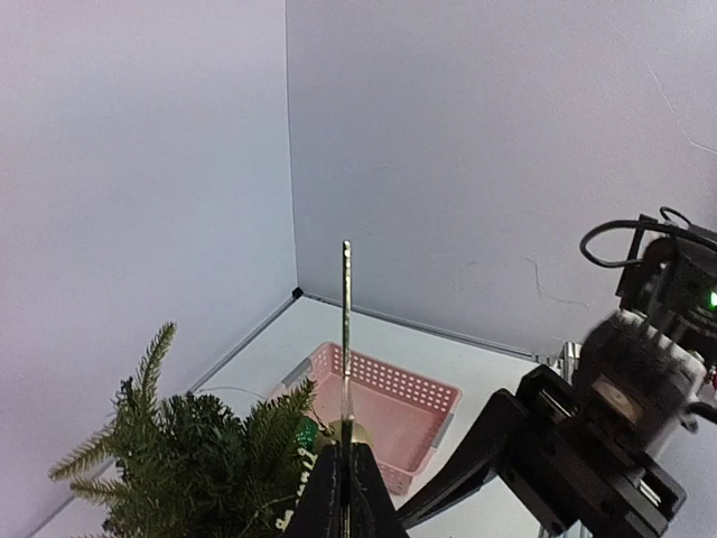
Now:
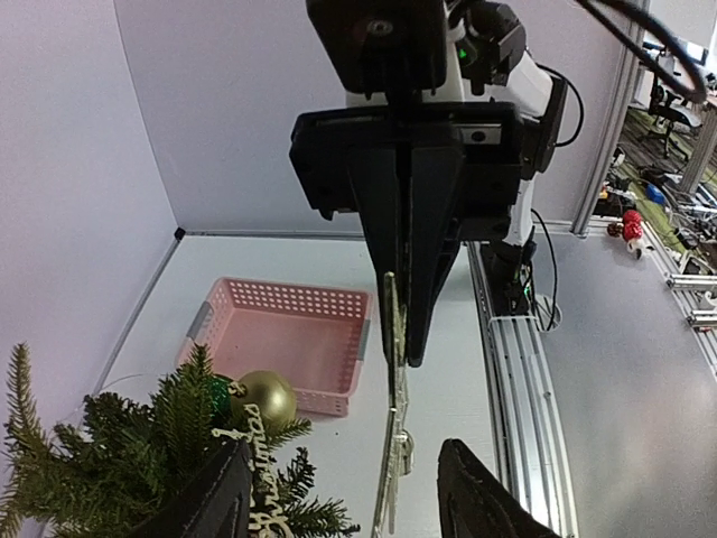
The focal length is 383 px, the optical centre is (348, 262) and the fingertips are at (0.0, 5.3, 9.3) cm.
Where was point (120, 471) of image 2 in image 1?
[205, 455]
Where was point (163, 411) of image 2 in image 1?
[258, 423]
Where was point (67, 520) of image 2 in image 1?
[143, 475]
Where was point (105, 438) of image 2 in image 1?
[203, 425]
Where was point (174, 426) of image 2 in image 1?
[264, 438]
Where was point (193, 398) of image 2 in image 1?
[291, 418]
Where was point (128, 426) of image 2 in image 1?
[219, 428]
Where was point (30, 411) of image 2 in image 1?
[153, 379]
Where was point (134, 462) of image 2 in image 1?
[224, 450]
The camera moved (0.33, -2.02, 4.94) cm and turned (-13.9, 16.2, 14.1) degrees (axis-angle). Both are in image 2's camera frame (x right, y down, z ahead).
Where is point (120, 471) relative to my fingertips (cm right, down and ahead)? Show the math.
Match in image 1: (205, 455)
Lens distortion: too large to triangulate
Depth by eye ≈ 18.3 cm
Right of the camera ≈ -14.1 cm
Down from the camera ≈ 12.9 cm
From the fingertips = (right, down, depth) - fingertips = (-14.1, 12.9, 18.3) - (0.0, 5.3, 9.3) = (-14.1, 7.6, 9.0) cm
If I closed now, would that point be between the fingertips? no
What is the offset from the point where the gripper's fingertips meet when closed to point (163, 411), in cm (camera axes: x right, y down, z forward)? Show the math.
Match in image 1: (258, 423)
Lens distortion: too large to triangulate
Depth by eye ≈ 24.5 cm
Right of the camera ≈ -13.7 cm
Down from the camera ≈ 11.0 cm
From the fingertips = (right, down, depth) - fingertips = (-13.7, 11.0, 24.5) - (0.0, 5.3, 9.3) = (-13.7, 5.7, 15.2) cm
If I closed now, would that point be between the fingertips? no
